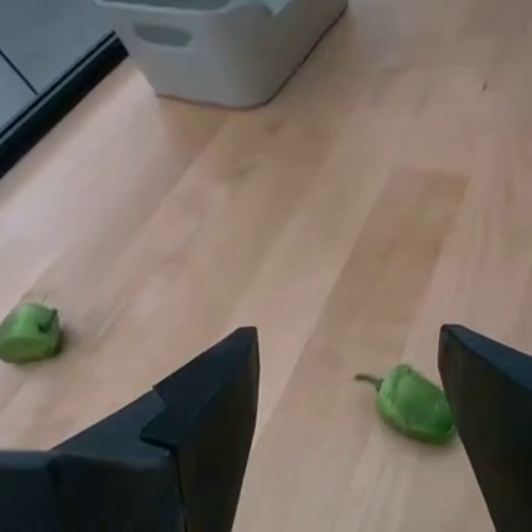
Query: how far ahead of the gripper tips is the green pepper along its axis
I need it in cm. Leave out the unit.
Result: 7.2
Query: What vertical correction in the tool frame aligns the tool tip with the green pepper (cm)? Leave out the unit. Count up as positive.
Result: -6.5
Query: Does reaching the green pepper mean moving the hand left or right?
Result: right
